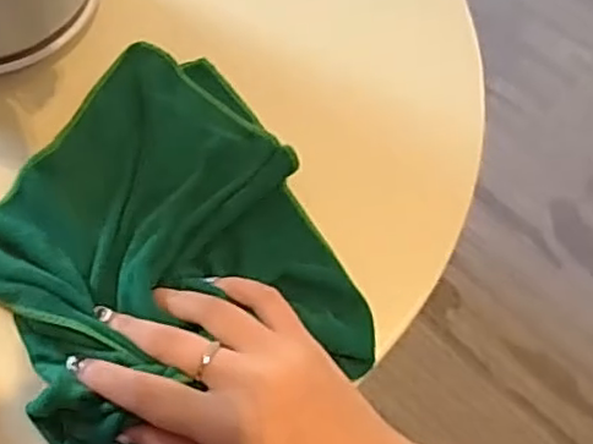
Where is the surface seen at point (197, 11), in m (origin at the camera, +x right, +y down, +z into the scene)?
(-0.075, -0.159, 0.544)

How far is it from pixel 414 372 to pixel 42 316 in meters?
0.612

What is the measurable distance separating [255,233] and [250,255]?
0.048 feet

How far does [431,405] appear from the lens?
0.879 m

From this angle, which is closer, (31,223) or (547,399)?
(31,223)

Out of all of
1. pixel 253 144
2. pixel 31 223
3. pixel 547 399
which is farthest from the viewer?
pixel 547 399

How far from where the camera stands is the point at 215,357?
32.5 centimetres

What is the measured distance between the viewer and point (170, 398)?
12.11 inches

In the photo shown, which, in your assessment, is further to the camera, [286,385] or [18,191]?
[18,191]

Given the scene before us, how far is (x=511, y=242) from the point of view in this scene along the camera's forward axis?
1.008 meters

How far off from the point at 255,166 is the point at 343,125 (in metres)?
0.123

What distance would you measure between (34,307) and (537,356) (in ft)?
2.402

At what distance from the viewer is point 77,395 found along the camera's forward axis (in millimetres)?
318

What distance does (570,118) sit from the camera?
1199mm

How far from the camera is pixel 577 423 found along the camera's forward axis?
0.922m

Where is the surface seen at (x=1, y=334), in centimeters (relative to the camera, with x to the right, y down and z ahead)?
(-14.8, 5.8, 34.5)

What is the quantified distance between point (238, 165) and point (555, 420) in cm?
63.3

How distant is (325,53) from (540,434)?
0.554 m

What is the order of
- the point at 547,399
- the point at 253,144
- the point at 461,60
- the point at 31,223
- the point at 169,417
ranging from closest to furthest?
the point at 169,417 → the point at 31,223 → the point at 253,144 → the point at 461,60 → the point at 547,399

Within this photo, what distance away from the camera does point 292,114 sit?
530mm

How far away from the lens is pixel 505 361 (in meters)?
0.935

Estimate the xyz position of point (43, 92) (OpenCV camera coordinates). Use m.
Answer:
(-0.154, -0.080, 0.422)

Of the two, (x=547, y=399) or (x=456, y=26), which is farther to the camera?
(x=547, y=399)
